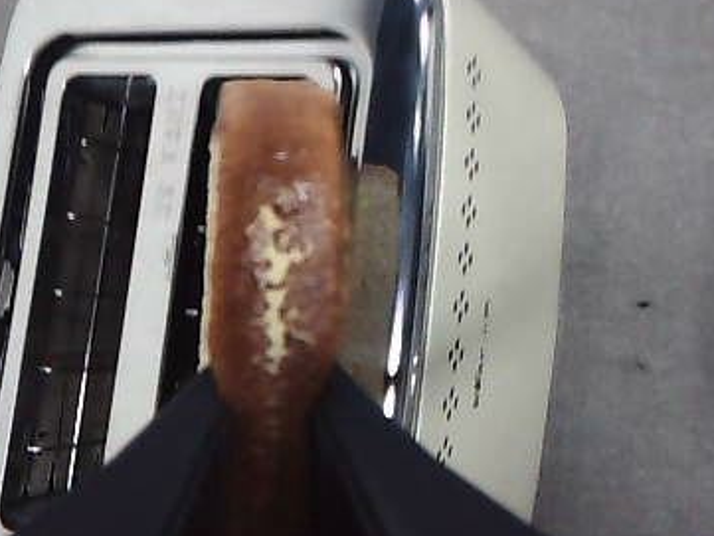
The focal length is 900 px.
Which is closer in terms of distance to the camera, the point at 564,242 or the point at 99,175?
the point at 99,175

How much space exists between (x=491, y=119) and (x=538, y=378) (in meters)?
0.117

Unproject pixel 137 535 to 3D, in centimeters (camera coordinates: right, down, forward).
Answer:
(-2.0, 2.4, 8.2)

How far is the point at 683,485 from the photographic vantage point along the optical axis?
1.204 ft

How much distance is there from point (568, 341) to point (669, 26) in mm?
135

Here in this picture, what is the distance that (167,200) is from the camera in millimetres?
258

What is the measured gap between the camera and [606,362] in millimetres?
380

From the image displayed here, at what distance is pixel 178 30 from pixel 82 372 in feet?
0.381

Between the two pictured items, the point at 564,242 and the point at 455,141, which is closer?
the point at 455,141

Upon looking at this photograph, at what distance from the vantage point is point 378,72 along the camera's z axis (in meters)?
0.231

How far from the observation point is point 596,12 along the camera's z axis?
0.386m

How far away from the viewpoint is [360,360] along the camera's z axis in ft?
0.747

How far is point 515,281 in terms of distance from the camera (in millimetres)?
305

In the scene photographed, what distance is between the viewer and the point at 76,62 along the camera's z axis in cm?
27.4

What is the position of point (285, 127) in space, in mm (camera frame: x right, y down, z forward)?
(-9, -17, 109)

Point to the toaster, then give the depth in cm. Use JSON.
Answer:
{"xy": [493, 236], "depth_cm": 27.9}

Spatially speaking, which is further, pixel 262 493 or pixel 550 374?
pixel 550 374

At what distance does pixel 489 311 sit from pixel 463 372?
0.084 feet
